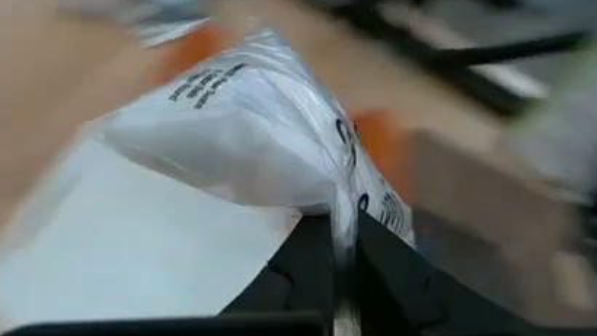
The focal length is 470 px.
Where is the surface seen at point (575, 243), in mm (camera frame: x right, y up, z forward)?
(273, -74, 467)

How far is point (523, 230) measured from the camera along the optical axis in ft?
1.58

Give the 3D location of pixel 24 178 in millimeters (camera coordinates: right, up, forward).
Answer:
(-191, -7, 325)

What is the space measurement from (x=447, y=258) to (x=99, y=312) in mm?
313

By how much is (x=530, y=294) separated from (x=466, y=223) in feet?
0.29

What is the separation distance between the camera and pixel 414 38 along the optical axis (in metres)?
0.69

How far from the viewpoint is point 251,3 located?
601mm

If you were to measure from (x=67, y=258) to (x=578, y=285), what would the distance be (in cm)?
42.4

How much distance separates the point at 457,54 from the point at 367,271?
2.196 feet

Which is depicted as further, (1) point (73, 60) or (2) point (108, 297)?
(1) point (73, 60)

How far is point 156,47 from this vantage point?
46.6cm

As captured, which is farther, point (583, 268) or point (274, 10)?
point (274, 10)

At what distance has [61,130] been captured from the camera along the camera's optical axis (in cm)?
36.2

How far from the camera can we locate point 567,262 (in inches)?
18.14

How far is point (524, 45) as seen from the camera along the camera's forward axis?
65.2 cm

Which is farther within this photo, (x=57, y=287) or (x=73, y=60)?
(x=73, y=60)

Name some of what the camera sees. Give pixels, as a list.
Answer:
- white plastic sachet (249, 130)

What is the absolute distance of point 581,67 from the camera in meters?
0.56
